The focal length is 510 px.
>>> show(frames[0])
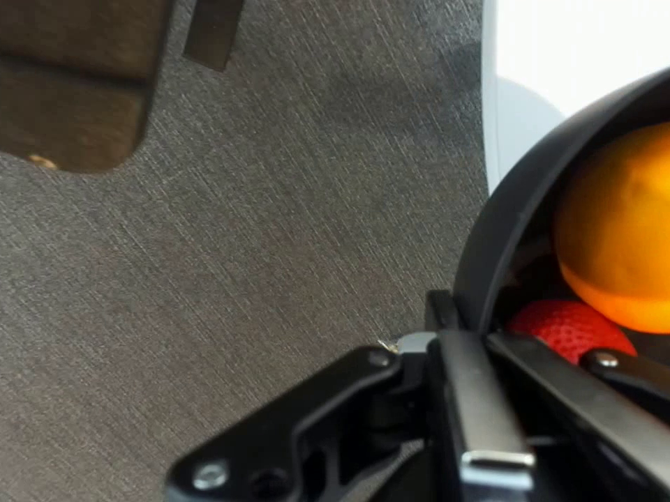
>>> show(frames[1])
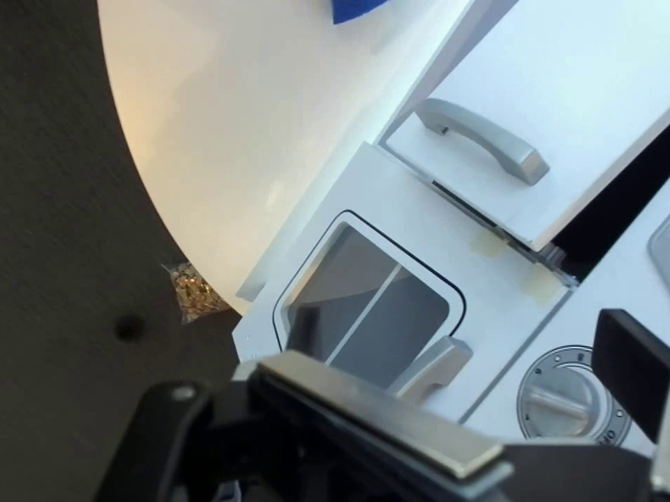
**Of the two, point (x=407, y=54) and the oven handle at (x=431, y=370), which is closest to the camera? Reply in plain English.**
Pretty sure it's the oven handle at (x=431, y=370).

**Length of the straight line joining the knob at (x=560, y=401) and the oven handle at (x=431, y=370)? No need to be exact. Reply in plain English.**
Straight line: 77 millimetres.

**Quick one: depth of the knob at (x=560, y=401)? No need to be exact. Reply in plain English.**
It's 247 millimetres away.

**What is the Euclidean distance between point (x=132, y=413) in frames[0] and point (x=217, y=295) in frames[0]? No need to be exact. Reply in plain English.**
About 366 millimetres apart.

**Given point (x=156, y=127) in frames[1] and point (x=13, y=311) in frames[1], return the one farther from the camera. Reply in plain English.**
It's point (x=13, y=311) in frames[1].

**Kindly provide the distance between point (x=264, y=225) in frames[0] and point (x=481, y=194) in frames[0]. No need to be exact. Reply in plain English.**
Just about 452 millimetres.

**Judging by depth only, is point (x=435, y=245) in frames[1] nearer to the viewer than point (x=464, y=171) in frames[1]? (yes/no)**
no

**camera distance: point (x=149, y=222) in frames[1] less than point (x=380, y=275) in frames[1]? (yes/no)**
no

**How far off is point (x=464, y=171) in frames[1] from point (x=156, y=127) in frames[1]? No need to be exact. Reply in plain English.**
Best guess: 325 millimetres.

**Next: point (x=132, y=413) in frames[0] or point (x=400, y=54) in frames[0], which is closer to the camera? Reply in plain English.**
point (x=400, y=54) in frames[0]

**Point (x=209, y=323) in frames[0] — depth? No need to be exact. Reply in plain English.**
It's 1128 millimetres away.

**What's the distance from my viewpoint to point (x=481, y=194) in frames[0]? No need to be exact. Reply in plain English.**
Depth: 1052 millimetres.

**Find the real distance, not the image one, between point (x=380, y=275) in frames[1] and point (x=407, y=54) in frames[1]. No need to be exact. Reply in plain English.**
I'd say 263 millimetres.

